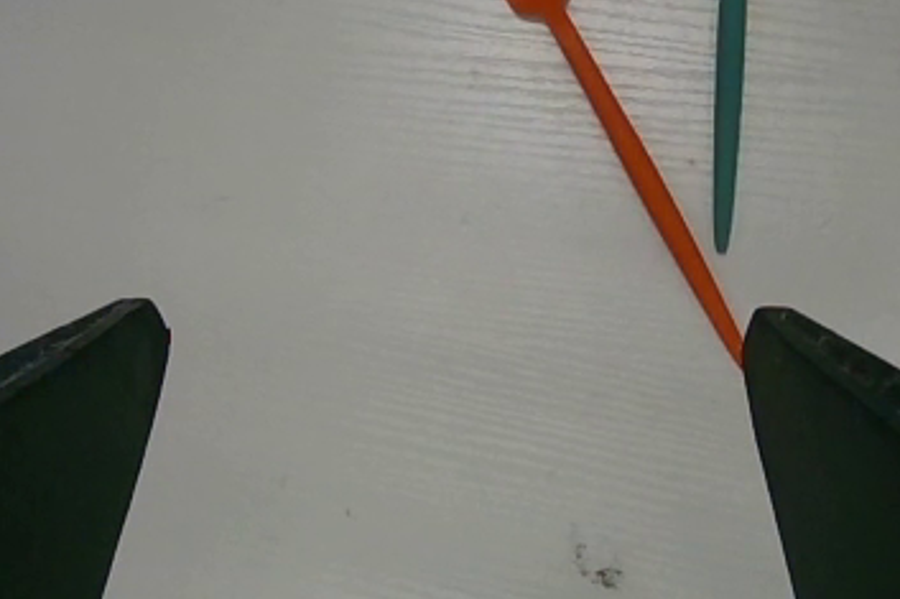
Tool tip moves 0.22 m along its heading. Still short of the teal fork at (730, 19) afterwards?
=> no
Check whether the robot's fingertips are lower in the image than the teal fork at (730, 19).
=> yes
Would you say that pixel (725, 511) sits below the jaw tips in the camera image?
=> yes
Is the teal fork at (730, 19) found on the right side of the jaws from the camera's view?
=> yes
